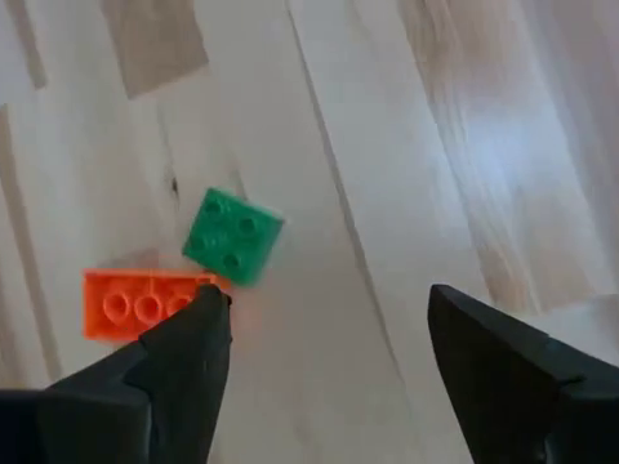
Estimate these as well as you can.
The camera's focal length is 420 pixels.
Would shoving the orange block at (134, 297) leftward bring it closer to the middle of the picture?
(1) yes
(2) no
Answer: (2) no
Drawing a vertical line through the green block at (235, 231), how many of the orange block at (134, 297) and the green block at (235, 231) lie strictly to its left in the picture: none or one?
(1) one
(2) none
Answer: (1) one
